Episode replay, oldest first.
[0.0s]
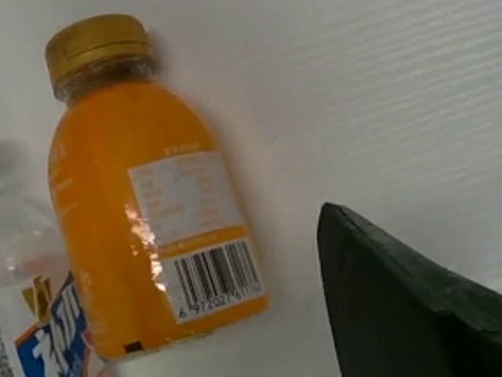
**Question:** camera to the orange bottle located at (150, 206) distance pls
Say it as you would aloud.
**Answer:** twenty-three centimetres

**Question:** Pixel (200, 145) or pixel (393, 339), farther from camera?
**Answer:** pixel (200, 145)

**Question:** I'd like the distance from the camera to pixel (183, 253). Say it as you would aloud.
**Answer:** twenty-three centimetres

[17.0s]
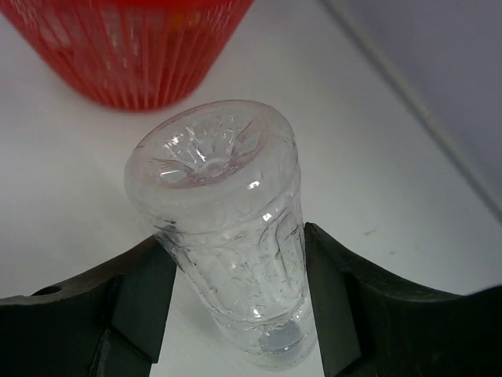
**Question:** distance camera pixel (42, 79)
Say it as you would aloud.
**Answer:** thirty-one centimetres

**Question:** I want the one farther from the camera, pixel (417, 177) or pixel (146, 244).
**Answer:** pixel (417, 177)

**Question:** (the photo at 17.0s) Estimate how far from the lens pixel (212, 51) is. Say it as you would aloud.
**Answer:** twenty-six centimetres

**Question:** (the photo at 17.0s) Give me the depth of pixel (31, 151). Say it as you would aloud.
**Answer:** thirty centimetres

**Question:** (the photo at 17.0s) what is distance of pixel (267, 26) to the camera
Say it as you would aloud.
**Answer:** forty-one centimetres

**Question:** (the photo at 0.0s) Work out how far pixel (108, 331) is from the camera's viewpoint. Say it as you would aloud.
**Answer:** twenty-three centimetres

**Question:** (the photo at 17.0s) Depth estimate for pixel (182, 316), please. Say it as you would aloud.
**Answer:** thirty-two centimetres

